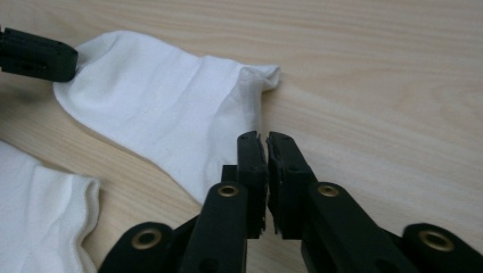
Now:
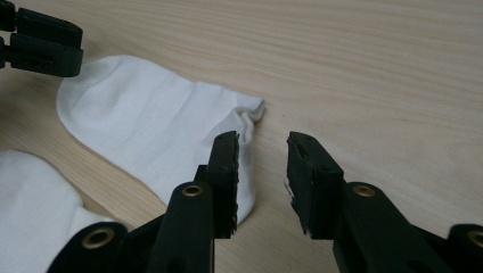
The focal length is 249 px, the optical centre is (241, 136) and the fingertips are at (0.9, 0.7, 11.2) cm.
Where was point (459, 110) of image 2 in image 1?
[440, 57]
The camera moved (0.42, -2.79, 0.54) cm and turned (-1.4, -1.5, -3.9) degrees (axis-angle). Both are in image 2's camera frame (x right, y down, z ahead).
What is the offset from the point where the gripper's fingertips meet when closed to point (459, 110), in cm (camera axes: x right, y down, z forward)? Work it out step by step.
Match in image 1: (440, 57)
Lens distortion: small
Without the rotation = (440, 57) rotated by (1.4, 1.5, 3.9) degrees = (458, 63)
Shift in y = 63 - 110 = -47 px
Pixels from centre = 63 - 136 = -73 px
Depth = (focal length * move down - pixels from centre * move ahead) / shift = (249 * (-2.79) - (-73) * 0.54) / (-47) = (-694.71 - (-39.42)) / (-47) = -655.29 / (-47) = 13.9 cm
Right of the camera ≈ 12.4 cm
Down from the camera ≈ -1.4 cm
From the fingertips = (right, down, depth) - fingertips = (12.4, -1.4, 13.9) - (0.9, 0.7, 11.2) = (11.5, -2.1, 2.7) cm
Between the fingers? no
